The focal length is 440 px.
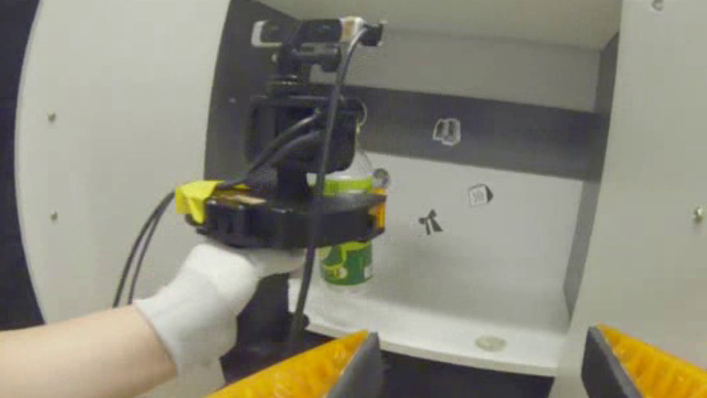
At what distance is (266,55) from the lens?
60.0 centimetres

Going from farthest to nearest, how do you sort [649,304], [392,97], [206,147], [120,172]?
[392,97] > [206,147] > [120,172] > [649,304]

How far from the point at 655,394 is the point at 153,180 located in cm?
48.1

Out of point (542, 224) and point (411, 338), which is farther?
point (542, 224)

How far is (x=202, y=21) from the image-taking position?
0.442 metres

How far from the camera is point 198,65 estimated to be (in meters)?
0.466

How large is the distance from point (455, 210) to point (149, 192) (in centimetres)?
47.5

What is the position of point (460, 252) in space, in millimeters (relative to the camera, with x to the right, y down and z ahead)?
(179, 105, 704)

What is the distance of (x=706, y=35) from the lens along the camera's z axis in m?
0.144

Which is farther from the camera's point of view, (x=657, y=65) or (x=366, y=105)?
(x=366, y=105)

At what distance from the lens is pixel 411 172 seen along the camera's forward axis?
71.4 cm

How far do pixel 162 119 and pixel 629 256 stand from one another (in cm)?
47.1

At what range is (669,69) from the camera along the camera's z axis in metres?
0.200

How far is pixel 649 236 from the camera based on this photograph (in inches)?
8.52

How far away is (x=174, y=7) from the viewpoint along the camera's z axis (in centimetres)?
39.1

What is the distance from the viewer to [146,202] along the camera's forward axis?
0.441 meters

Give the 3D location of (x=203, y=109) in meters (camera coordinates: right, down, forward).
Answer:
(-0.192, -0.118, 0.500)

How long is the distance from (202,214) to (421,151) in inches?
19.33

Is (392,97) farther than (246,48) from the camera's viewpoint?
Yes

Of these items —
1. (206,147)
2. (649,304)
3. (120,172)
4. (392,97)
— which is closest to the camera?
(649,304)

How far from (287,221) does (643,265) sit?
22.2cm

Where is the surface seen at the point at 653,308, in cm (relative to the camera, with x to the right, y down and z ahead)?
(16.2, 7.5, 18.9)

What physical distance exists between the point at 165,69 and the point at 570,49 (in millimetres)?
576
